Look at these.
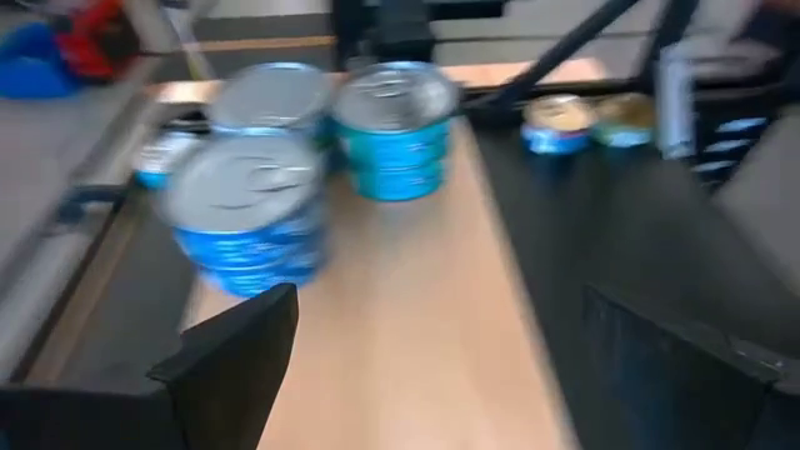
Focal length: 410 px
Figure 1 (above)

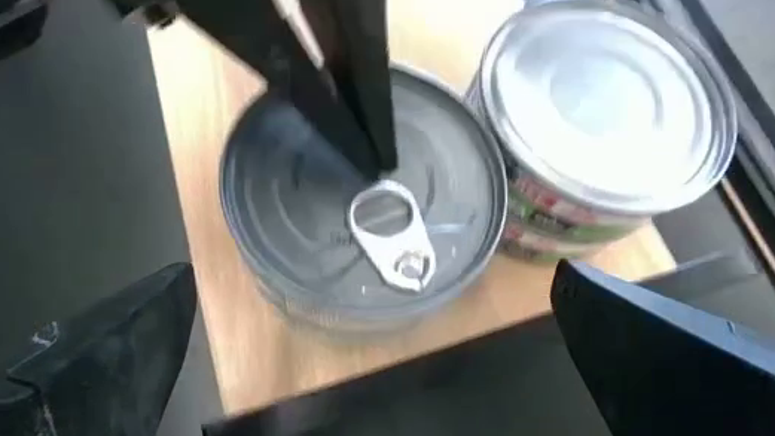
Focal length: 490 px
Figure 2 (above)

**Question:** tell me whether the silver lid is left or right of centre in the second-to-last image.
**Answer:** left

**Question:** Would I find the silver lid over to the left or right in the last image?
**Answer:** right

